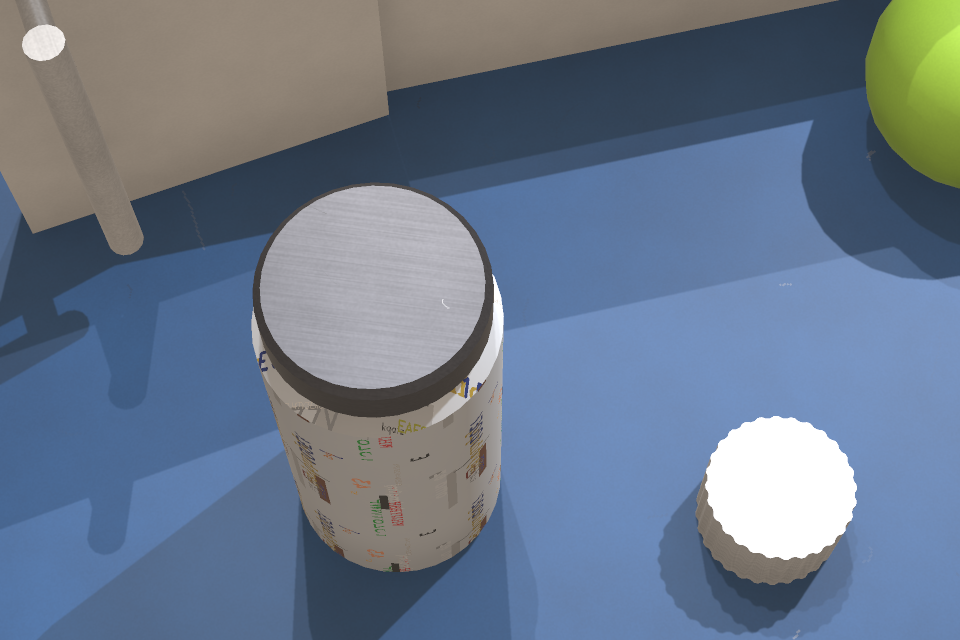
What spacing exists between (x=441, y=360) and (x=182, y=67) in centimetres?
16.7

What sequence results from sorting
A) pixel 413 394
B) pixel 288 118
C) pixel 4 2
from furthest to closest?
pixel 288 118 → pixel 4 2 → pixel 413 394

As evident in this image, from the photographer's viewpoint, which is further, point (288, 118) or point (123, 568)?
point (288, 118)

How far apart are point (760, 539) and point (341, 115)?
199 mm

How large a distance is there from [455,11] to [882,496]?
0.206 metres

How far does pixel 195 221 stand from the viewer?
572 mm

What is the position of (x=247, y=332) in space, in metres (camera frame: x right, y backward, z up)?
(-0.075, -0.555, -0.004)

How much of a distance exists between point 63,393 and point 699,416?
202 mm

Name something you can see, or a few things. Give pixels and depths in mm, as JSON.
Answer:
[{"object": "jar", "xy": [384, 371], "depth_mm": 398}]

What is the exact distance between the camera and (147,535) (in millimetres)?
527

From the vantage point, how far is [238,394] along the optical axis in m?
0.546

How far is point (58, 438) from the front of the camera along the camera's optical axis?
54.1 cm

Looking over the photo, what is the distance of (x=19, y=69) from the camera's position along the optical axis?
489 mm

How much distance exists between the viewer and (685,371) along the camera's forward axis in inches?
21.62

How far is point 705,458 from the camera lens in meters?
0.537

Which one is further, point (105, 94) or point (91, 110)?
point (105, 94)

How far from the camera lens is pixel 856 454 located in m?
0.537

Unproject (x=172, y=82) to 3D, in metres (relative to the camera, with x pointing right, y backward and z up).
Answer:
(-0.094, -0.523, 0.072)
